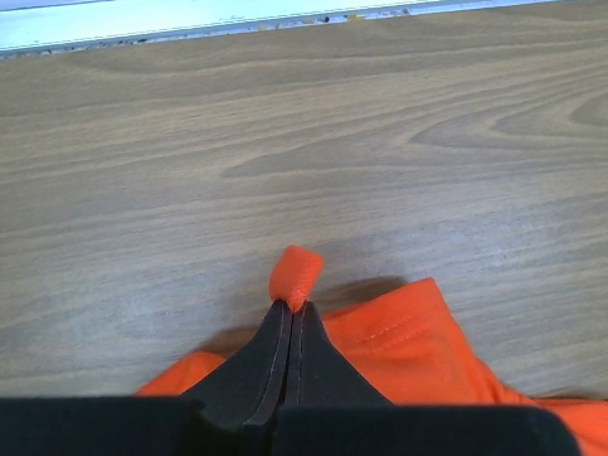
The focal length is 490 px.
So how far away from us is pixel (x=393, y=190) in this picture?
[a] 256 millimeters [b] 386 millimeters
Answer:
a
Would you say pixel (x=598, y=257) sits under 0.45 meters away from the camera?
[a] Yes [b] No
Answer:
a
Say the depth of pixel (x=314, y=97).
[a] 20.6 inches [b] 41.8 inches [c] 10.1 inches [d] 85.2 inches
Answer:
c
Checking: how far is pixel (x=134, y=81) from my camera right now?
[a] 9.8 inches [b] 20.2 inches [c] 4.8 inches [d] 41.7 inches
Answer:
a
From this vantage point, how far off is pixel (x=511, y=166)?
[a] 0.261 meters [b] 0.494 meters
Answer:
a
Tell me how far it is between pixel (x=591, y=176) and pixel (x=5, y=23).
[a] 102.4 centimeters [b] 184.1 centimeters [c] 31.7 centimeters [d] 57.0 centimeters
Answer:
c
